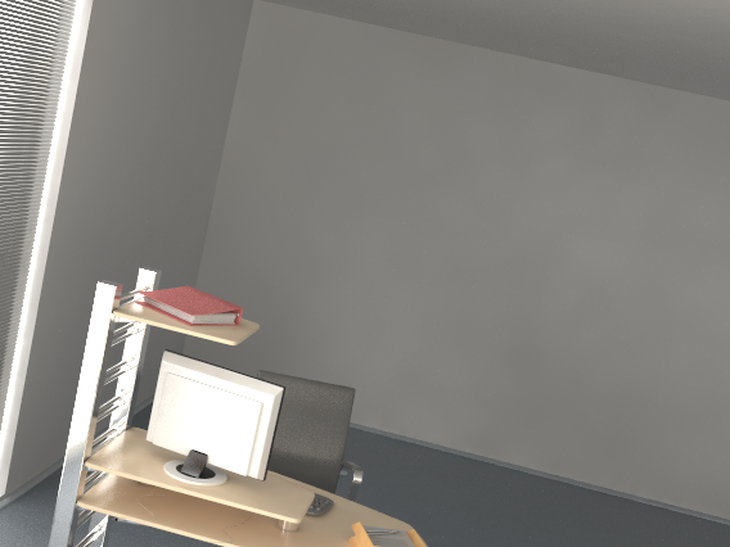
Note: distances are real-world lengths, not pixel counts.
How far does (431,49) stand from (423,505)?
10.8 feet

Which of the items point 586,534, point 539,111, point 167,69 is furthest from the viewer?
point 539,111

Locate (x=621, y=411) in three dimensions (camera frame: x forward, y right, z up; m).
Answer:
(8.49, 1.90, -1.03)

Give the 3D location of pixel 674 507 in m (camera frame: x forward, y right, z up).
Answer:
(8.49, 2.30, -1.75)

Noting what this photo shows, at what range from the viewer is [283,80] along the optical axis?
854 cm

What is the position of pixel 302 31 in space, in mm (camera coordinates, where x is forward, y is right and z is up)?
(8480, -463, 1793)

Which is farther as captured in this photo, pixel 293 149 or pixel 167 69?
pixel 293 149

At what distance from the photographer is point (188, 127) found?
7594mm

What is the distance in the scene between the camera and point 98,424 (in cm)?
716

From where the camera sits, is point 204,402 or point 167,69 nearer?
point 204,402

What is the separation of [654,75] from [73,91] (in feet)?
12.4

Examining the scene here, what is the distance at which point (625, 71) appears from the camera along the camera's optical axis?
759 cm

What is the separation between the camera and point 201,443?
14.2ft

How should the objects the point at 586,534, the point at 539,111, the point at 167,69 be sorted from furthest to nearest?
the point at 539,111 → the point at 586,534 → the point at 167,69

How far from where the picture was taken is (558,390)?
8.53 metres

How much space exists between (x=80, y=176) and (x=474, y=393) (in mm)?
3851

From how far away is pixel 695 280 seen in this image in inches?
327

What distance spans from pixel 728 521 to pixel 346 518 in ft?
15.5

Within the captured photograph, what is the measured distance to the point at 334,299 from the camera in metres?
8.67

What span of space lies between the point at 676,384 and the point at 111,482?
5.13 metres

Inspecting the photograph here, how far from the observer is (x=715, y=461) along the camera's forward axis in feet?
27.7

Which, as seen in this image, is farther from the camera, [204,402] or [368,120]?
[368,120]

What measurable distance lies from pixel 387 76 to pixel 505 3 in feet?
10.4
